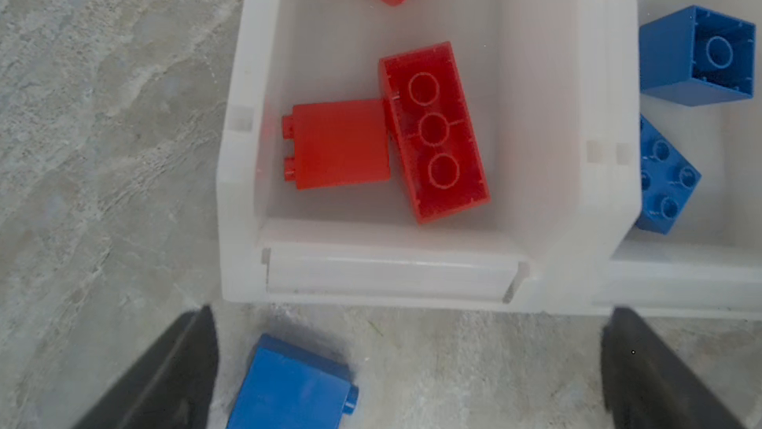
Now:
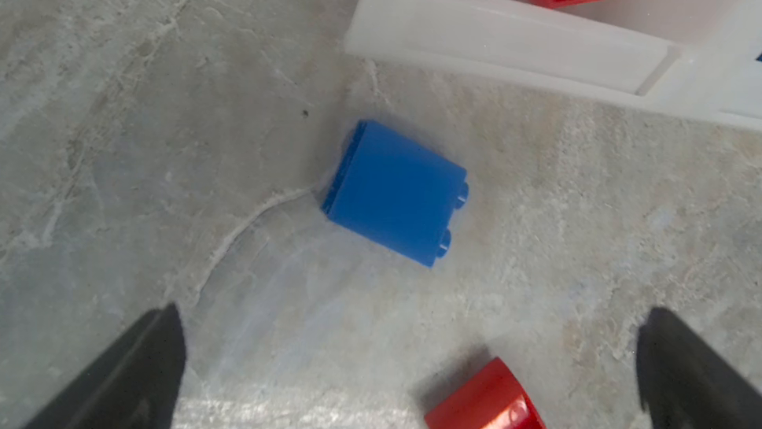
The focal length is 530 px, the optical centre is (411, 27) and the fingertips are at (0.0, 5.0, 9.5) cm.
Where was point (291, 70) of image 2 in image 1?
[200, 297]
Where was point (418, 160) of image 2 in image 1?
[304, 377]
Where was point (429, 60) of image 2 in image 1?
[294, 298]
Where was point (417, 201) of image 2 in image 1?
[303, 415]
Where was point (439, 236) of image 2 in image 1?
out of view
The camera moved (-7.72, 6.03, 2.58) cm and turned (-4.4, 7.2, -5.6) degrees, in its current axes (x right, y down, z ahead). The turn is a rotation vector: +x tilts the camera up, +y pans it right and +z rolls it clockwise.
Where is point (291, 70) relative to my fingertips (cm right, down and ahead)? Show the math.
In image 1: (200, 297)
Lens distortion: small
Corrected for the turn = (200, 297) rotated by (4.4, -7.2, 5.6) degrees = (103, 237)
Parallax in x = 103 - 291 = -188 px
Pixels from centre = 103 - 411 = -308 px
Depth = (focal length * move right - pixels from centre * move ahead) / parallax = (530 * (-7.72) - (-308) * 2.58) / (-188) = (-4091.6 - (-794.64)) / (-188) = -3296.96 / (-188) = 17.5 cm
Right of the camera = (x - centre x) * depth / focal length = (291 - 411) * 17.5 / 530 = -4.0 cm
Down from the camera = (y - centre y) * depth / focal length = (70 - 27) * 17.5 / 530 = 1.4 cm
From the fingertips = (right, down, depth) - fingertips = (-4.0, 1.4, 17.5) - (0.0, 5.0, 9.5) = (-4.0, -3.6, 8.0) cm
Would closing now pinch that exact spot? no
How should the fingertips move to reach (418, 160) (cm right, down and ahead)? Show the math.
In image 1: (304, 377)
Lens distortion: small
Corrected for the turn = (304, 377) rotated by (4.4, -7.2, 5.6) degrees = (207, 318)
Parallax in x = 207 - 418 = -211 px
Pixels from centre = 207 - 411 = -204 px
Depth = (focal length * move right - pixels from centre * move ahead) / parallax = (530 * (-7.72) - (-204) * 2.58) / (-211) = (-4091.6 - (-526.32)) / (-211) = -3565.28 / (-211) = 16.9 cm
Right of the camera: about 0.2 cm
Down from the camera: about 4.0 cm
From the fingertips = (right, down, depth) - fingertips = (0.2, 4.0, 16.9) - (0.0, 5.0, 9.5) = (0.2, -1.0, 7.4) cm
Would closing now pinch that exact spot? no
